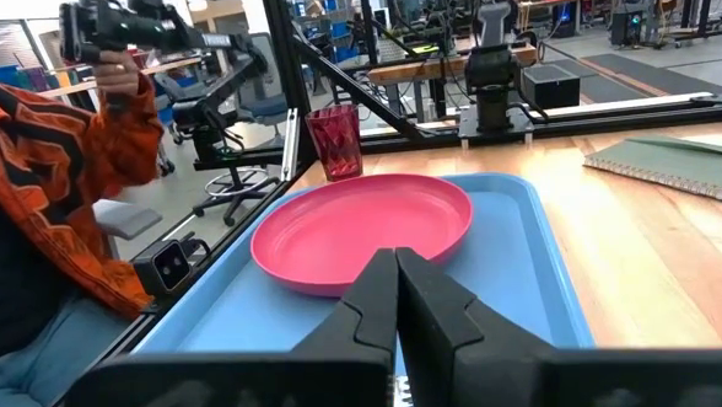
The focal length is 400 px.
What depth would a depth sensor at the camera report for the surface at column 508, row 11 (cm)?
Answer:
Estimated at 63.5 centimetres.
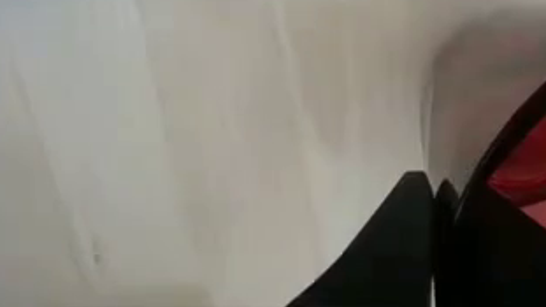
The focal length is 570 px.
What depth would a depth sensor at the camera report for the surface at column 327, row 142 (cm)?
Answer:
Estimated at 22.9 centimetres.
